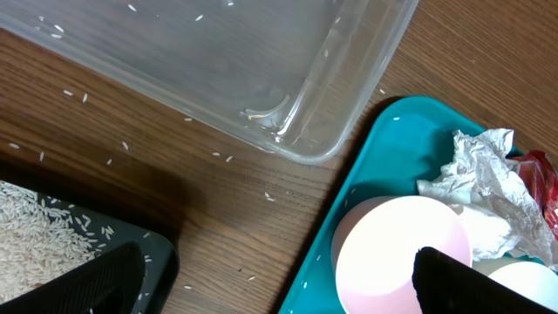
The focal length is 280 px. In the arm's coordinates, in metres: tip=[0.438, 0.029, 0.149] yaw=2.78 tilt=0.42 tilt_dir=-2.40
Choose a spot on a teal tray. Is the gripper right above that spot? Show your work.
Teal tray: at (407, 148)
Spot straight below the gripper: (243, 181)
Error right in the image ≈ 0.153 m
Error up in the image ≈ 0.029 m
Image right, in the arm's axes = (cos(yaw), sin(yaw)) = (cos(2.78), sin(2.78)) = (-0.935, 0.354)
Image up, in the arm's axes = (-sin(yaw), cos(yaw)) = (-0.354, -0.935)
Move = error right · image right + error up · image up = 0.153 · (-0.935, 0.354) + 0.029 · (-0.354, -0.935) = (-0.153, 0.027) m
New position = tip + move = (0.438, 0.029) + (-0.153, 0.027) = (0.285, 0.056) m
Length of the move = √((-0.153)² + 0.027²) = 0.155 m
Lined up (within 0.02 m)? 0.155 ≥ 0.02, so no
